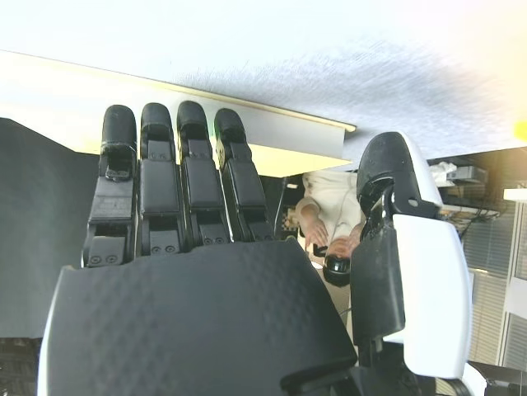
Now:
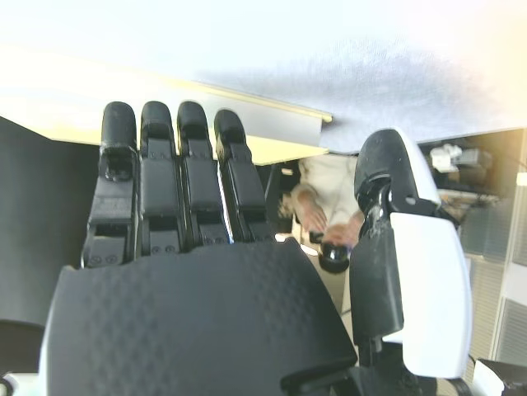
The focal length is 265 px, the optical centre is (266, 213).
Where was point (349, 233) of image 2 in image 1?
[351, 243]
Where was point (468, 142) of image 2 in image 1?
[462, 160]
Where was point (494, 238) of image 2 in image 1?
[496, 253]
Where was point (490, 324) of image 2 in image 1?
[494, 339]
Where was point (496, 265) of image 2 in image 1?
[498, 279]
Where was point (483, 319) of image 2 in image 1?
[487, 334]
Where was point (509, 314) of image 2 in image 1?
[513, 329]
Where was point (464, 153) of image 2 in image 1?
[459, 170]
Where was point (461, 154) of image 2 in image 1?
[456, 171]
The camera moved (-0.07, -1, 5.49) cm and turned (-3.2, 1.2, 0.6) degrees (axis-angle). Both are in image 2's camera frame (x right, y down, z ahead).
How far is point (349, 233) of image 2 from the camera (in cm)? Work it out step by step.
In image 1: (351, 243)
Lens distortion: small
Without the rotation = (351, 243) rotated by (3.2, -1.2, -0.6) degrees = (345, 227)
Shift in y = 227 - 233 = -6 px, too small to triangulate
Depth ~ 131.7 cm
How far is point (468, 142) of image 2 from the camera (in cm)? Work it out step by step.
In image 1: (462, 160)
Lens distortion: too large to triangulate
Depth ~ 82.1 cm
